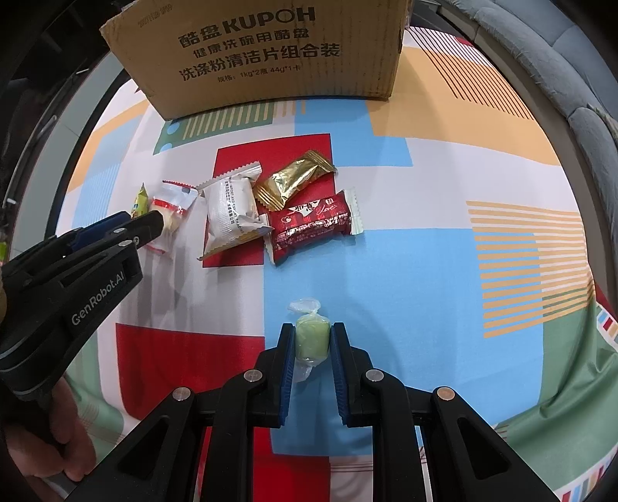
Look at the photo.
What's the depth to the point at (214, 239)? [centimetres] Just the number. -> 13.2
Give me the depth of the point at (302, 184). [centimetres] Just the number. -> 15.0
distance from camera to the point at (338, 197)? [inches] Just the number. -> 5.5
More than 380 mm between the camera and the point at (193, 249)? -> No.
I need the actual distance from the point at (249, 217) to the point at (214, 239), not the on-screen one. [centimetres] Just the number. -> 2.4
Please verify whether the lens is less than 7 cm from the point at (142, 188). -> No.
